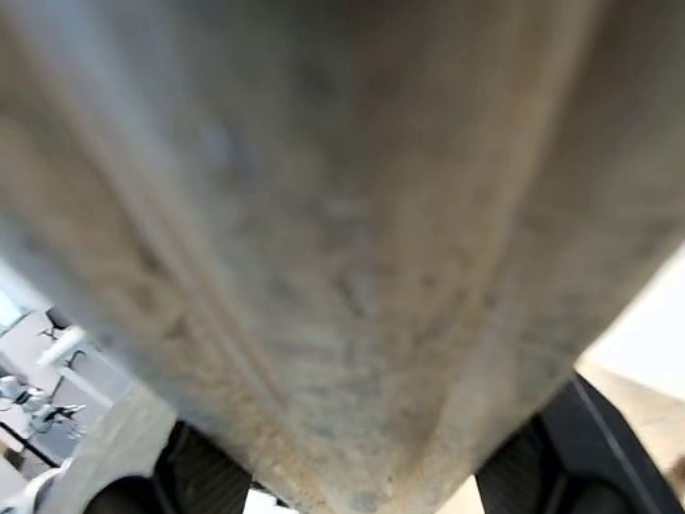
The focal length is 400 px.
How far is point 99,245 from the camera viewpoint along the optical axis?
0.149ft

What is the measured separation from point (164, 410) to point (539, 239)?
0.190ft

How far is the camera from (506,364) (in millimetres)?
54

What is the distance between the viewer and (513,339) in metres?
0.051

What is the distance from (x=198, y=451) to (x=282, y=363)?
0.021m

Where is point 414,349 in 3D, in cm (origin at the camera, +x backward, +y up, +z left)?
(-5.2, -1.2, -1.0)

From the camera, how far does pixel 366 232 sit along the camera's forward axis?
1.70 inches

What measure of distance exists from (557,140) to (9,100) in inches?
2.11

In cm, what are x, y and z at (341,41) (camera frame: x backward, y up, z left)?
(-3.6, 1.9, 0.0)

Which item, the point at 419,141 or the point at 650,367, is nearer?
the point at 419,141

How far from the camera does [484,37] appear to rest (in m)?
0.036

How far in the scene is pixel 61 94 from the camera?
0.040 meters

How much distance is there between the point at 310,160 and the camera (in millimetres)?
40

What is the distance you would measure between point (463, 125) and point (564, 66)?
0.010m

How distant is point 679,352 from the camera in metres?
0.289

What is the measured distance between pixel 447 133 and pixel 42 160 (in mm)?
41

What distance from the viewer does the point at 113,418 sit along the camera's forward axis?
0.063 m

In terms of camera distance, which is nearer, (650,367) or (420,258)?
(420,258)

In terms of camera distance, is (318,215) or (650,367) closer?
(318,215)

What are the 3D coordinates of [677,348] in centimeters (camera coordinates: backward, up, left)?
(-29.2, -7.0, -25.8)
